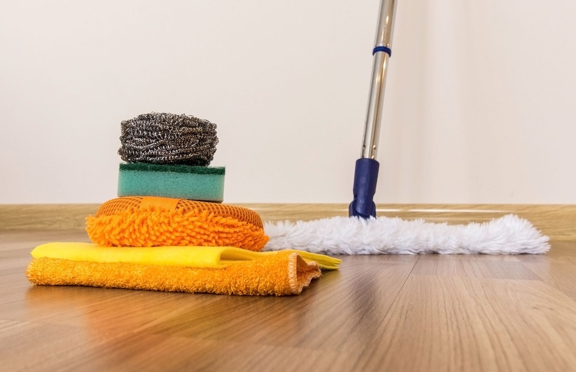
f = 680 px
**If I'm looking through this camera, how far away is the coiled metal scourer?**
23.2 in

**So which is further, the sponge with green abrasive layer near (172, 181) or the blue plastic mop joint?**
The blue plastic mop joint

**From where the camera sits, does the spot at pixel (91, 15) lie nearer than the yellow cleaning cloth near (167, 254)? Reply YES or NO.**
NO

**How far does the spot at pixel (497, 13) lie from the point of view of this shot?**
41.7 in

